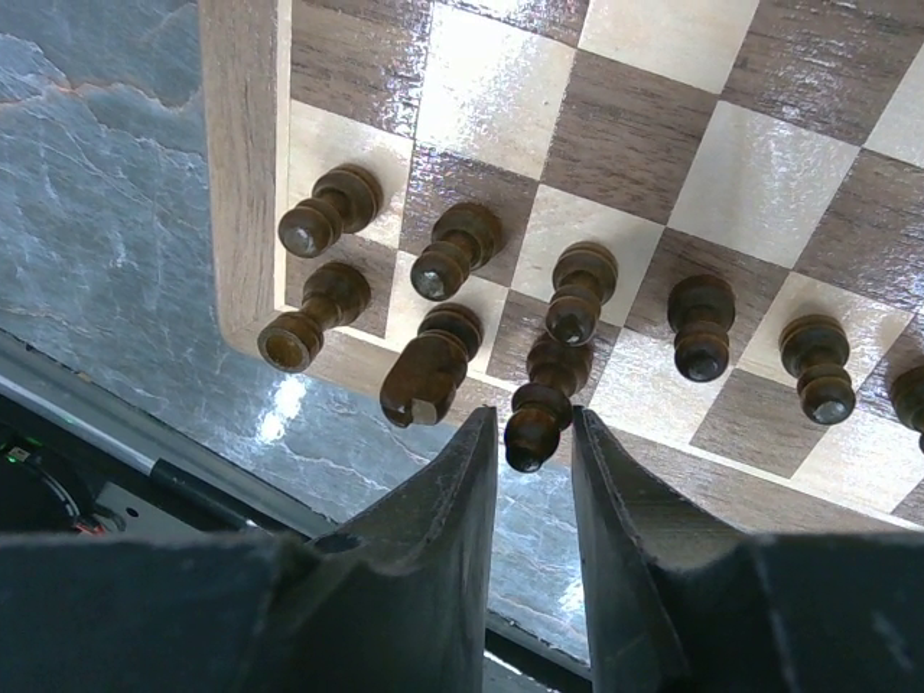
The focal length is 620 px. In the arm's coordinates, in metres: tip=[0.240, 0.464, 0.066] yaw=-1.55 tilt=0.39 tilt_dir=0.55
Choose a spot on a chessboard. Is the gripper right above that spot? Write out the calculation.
Chessboard: pixel (878, 158)
Where the gripper would land: (532, 421)
Gap right in the picture ≈ 0.067 m
Gap up in the picture ≈ 0.060 m
Picture right, in the arm's axes = (cos(yaw), sin(yaw)) = (cos(-1.55), sin(-1.55)) = (0.021, -1.000)
Picture up, in the arm's axes = (-sin(yaw), cos(yaw)) = (1.000, 0.021)
Move = gap right × picture right + gap up × picture up = 0.067 × (0.021, -1.000) + 0.060 × (1.000, 0.021) = (0.061, -0.066) m
New position = tip + move = (0.240, 0.464) + (0.061, -0.066) = (0.301, 0.398) m
Length of the move = √(0.061² + (-0.066)²) = 0.090 m
Lined up (within 0.02 m)? 0.090 ≥ 0.02, so no
